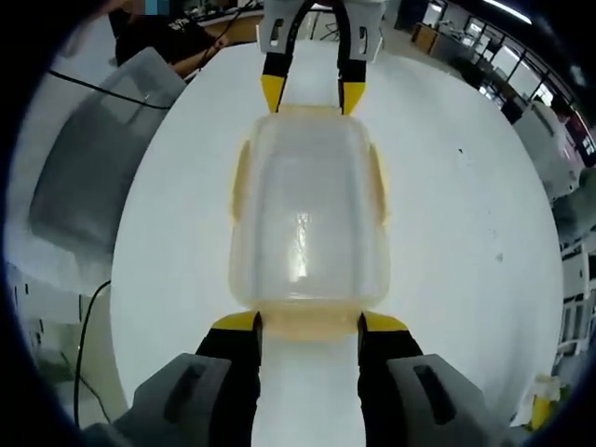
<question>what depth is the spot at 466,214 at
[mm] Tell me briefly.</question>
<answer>Maybe 223 millimetres.</answer>
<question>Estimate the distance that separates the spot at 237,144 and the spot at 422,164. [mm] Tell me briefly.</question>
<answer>About 269 millimetres, straight-line.</answer>
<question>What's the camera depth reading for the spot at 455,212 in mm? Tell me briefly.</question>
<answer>About 222 millimetres.</answer>
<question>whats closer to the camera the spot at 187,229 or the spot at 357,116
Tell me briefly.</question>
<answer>The closer one is the spot at 187,229.</answer>
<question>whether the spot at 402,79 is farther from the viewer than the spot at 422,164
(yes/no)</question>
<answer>yes</answer>
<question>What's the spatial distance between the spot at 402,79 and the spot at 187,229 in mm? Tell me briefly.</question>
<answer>Close to 559 millimetres.</answer>
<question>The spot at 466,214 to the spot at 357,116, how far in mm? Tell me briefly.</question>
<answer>roughly 229 millimetres</answer>
